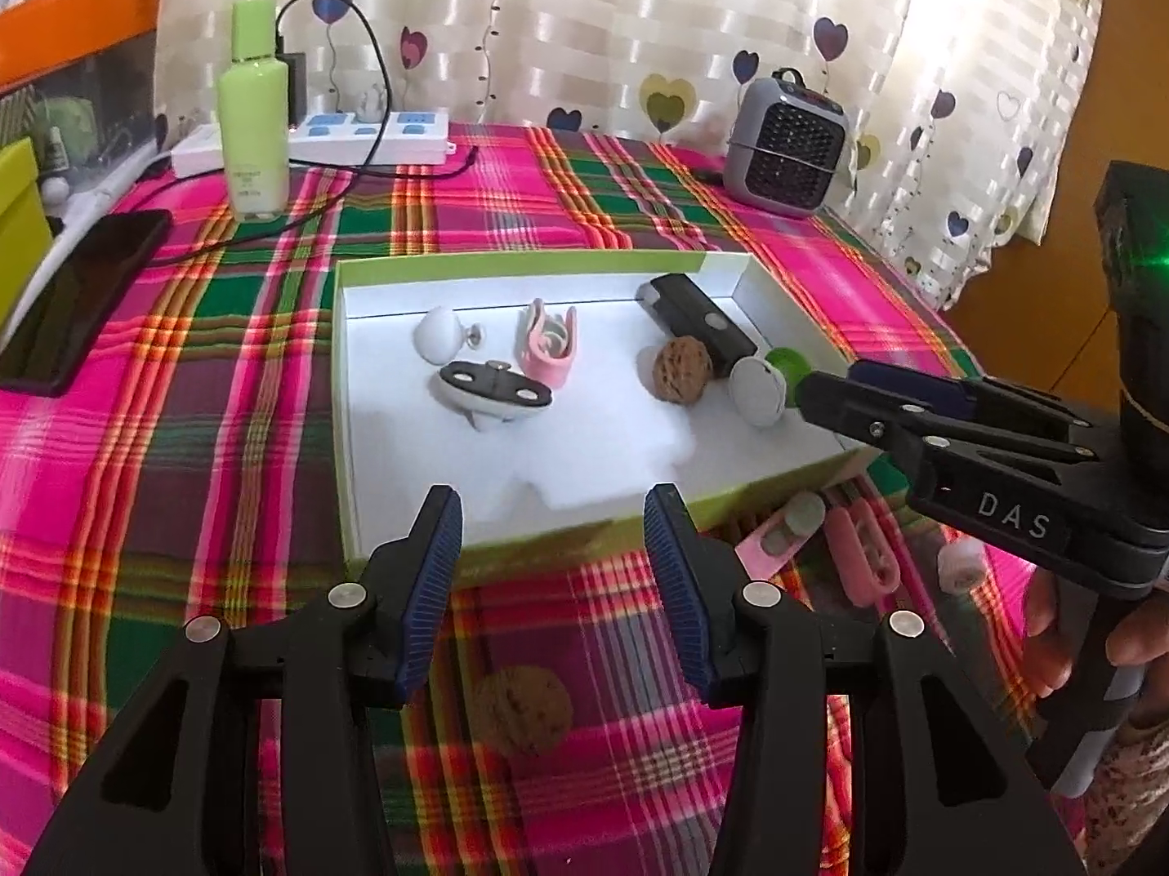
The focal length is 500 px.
Question: Does the walnut located at (681, 372) stretch wider than 0.04 m? Answer yes or no.
Answer: no

Question: Please determine how far apart the pink clip located at (550, 343) and the power strip located at (327, 136) are. Tell me briefly.
Answer: 0.28 m or so.

